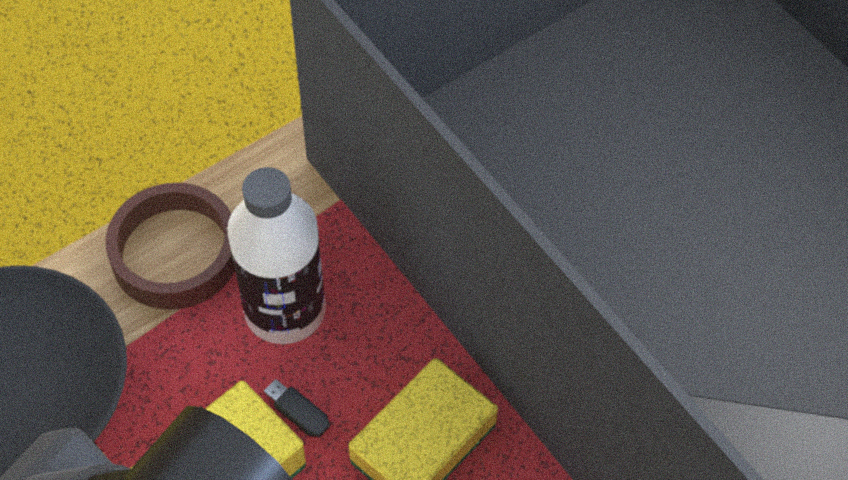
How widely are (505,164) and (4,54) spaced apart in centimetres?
106.1

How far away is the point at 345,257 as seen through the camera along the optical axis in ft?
3.511

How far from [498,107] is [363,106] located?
216 millimetres

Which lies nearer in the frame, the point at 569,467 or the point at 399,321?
the point at 569,467

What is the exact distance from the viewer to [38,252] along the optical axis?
1797 mm

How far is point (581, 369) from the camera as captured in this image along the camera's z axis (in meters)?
0.865

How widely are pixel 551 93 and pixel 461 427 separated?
1.006 feet

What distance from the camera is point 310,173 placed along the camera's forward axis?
3.645ft

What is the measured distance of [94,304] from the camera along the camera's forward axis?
1.007 m

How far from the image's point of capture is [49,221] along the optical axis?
1.820 metres

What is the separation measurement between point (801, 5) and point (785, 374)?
32.1 cm

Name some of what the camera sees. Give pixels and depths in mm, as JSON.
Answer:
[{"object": "plug", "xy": [298, 409], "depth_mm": 997}, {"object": "sponge", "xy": [424, 428], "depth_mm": 968}]

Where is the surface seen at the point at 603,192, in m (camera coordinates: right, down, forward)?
(0.134, -0.035, 1.100)

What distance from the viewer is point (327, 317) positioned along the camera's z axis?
3.426 ft

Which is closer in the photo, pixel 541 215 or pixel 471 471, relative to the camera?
pixel 471 471

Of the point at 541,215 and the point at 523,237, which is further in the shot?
the point at 541,215

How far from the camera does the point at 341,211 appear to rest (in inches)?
42.95

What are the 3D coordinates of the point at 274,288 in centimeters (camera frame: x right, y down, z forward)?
(-9.8, 3.2, 96.6)
